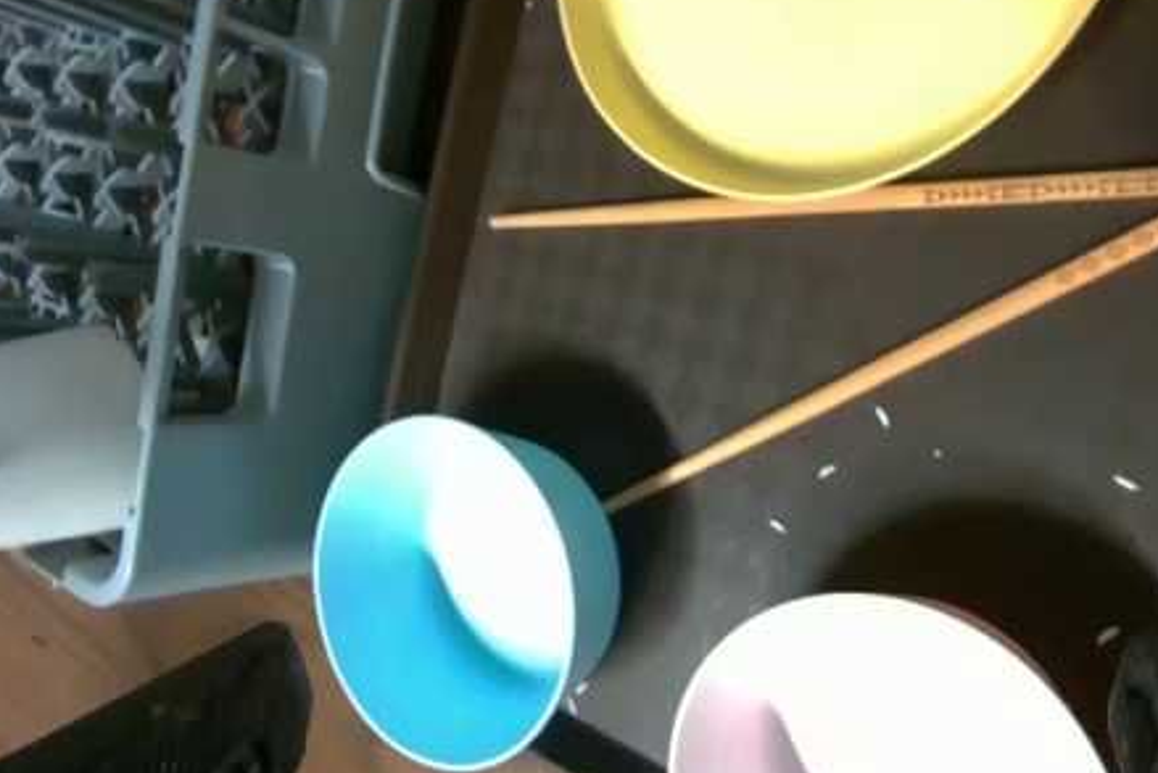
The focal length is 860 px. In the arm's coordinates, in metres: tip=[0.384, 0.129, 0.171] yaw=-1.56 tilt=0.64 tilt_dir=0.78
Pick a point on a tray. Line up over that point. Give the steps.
Tray: pixel (1053, 470)
Where the gripper would land: (975, 518)
Error right in the image ≈ 0.021 m
Error up in the image ≈ 0.015 m
Image right, in the arm's axes = (cos(yaw), sin(yaw)) = (cos(-1.56), sin(-1.56)) = (0.011, -1.000)
Image up, in the arm's axes = (-sin(yaw), cos(yaw)) = (1.000, 0.011)
Move = error right * image right + error up * image up = 0.021 * (0.011, -1.000) + 0.015 * (1.000, 0.011) = (0.015, -0.021) m
Goal = tip + move = (0.384, 0.129) + (0.015, -0.021) = (0.399, 0.108) m
Distance to move = sqrt(0.015^2 + (-0.021)^2) = 0.026 m
Lined up to begin with (within 0.02 m)? 0.026 >= 0.02, so no
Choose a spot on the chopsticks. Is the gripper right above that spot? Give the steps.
Chopsticks: pixel (998, 315)
Where the gripper would land: (975, 518)
Error right in the image ≈ 0.006 m
Error up in the image ≈ 0.060 m
Image right, in the arm's axes = (cos(yaw), sin(yaw)) = (cos(-1.56), sin(-1.56)) = (0.011, -1.000)
Image up, in the arm's axes = (-sin(yaw), cos(yaw)) = (1.000, 0.011)
Move = error right * image right + error up * image up = 0.006 * (0.011, -1.000) + 0.060 * (1.000, 0.011) = (0.060, -0.005) m
Goal = tip + move = (0.384, 0.129) + (0.060, -0.005) = (0.444, 0.124) m
Distance to move = sqrt(0.060^2 + (-0.005)^2) = 0.060 m
Lined up (within 0.02 m)? 0.060 >= 0.02, so no
